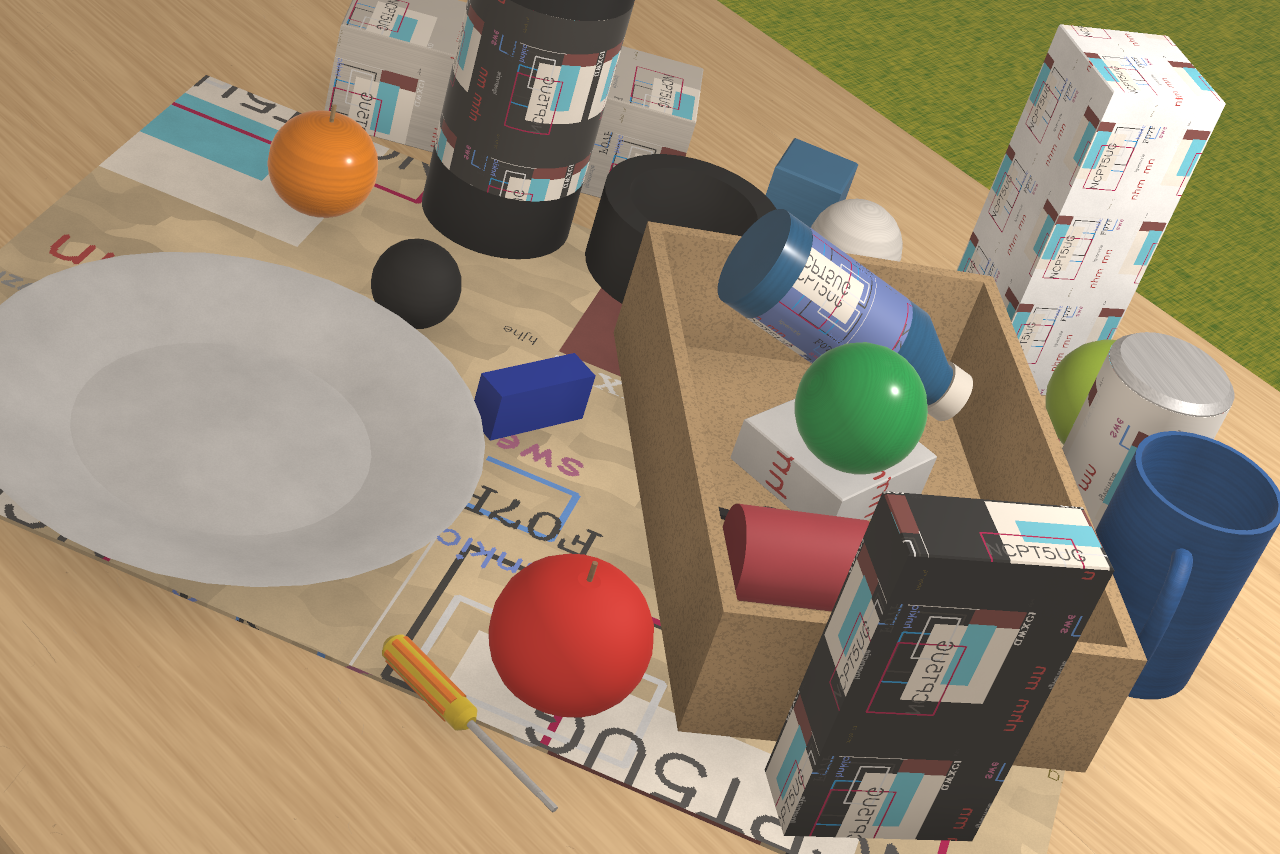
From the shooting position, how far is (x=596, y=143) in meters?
1.286

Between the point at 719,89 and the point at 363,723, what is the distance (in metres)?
0.663

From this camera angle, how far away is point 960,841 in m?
0.958

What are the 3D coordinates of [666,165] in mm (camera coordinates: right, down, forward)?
(15, -153, 1258)

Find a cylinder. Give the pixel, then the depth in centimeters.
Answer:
(790,555), 101.6 centimeters

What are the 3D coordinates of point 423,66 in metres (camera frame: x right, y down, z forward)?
(-0.127, -0.212, 1.266)

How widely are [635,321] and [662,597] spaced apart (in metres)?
0.188

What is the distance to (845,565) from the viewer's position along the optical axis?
102.3cm

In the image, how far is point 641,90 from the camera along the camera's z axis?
50.58 inches

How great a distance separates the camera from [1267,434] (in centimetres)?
129.4

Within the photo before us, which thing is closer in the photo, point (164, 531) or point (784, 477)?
point (164, 531)

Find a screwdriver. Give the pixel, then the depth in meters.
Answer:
(447, 700), 0.928 meters

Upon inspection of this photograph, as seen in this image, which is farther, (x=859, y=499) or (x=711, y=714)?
(x=859, y=499)

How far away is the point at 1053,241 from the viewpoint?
118.1cm

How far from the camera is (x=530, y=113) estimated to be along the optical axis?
116.9 centimetres

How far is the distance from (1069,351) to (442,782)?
50.5 cm

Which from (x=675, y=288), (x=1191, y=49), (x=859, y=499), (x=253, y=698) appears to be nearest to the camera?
(x=253, y=698)

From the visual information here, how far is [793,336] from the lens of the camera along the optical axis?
111.0cm

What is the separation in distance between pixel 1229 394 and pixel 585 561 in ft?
1.162
